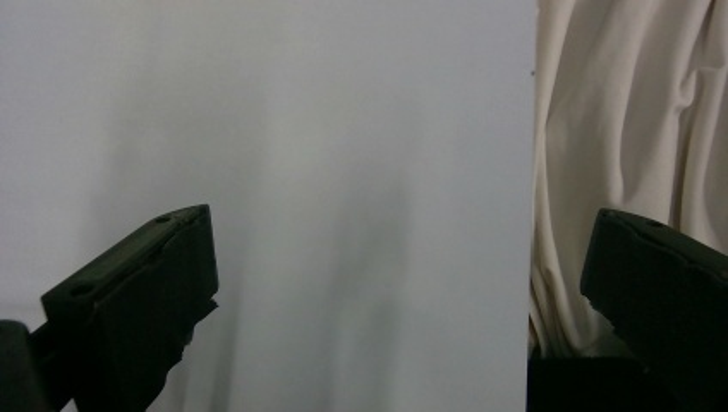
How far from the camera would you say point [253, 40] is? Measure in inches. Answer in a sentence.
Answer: The scene depth at point [253, 40] is 7.5 inches.
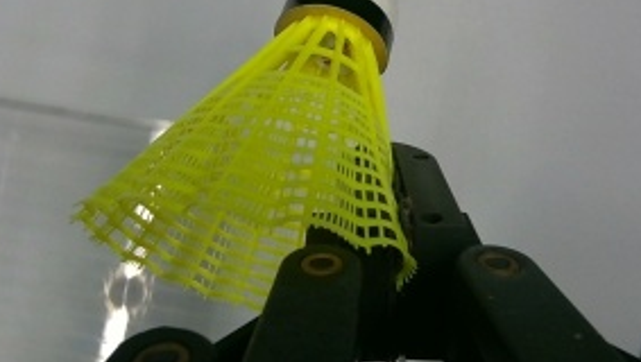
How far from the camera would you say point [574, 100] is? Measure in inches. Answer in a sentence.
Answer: The scene depth at point [574, 100] is 10.5 inches.
